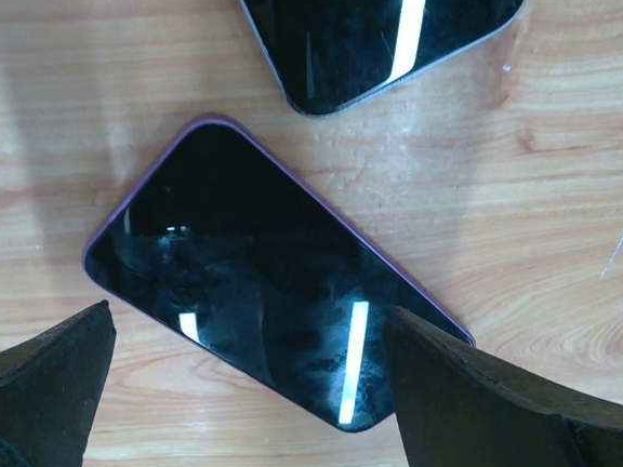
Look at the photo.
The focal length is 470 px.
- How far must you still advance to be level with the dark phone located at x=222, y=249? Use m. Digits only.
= 0.022
